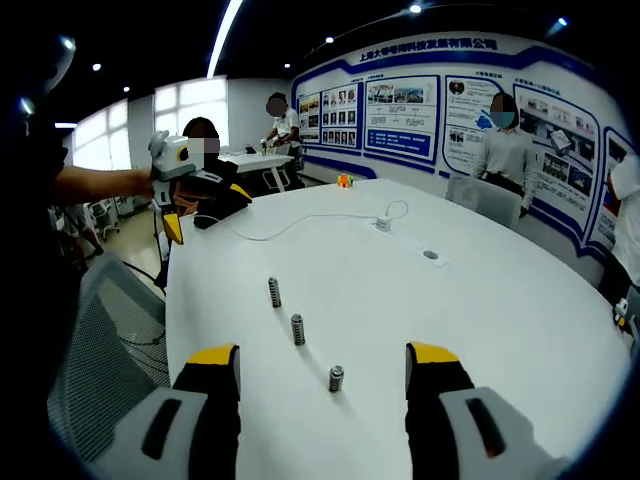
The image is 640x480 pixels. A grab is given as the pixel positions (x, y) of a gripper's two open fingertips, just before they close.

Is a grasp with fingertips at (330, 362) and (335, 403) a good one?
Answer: Yes

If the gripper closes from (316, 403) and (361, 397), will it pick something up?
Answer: No

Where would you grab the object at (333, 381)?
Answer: [[315, 375], [356, 386]]

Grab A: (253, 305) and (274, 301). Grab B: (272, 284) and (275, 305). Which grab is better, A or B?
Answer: B

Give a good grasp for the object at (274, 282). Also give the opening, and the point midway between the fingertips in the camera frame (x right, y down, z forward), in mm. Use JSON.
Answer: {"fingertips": [[265, 296], [285, 291]], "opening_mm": 35, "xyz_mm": [-79, 76, 334]}

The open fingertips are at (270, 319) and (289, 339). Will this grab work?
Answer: No

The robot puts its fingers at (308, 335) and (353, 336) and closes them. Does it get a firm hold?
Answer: No

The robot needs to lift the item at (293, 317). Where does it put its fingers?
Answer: [[280, 328], [317, 335]]

